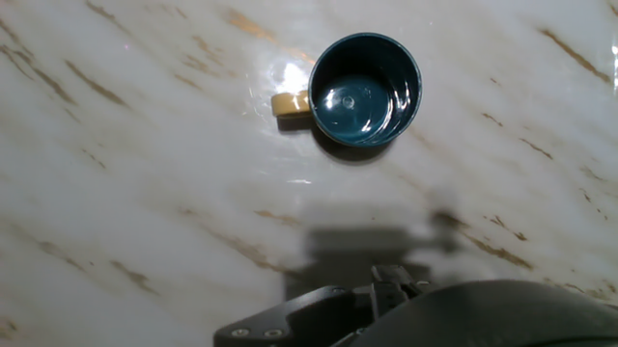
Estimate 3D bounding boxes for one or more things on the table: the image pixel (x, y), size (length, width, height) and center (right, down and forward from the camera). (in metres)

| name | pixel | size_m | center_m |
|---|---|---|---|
| teal mug | [365, 90] | [0.105, 0.079, 0.096] | [0.033, -0.069, 0.372] |

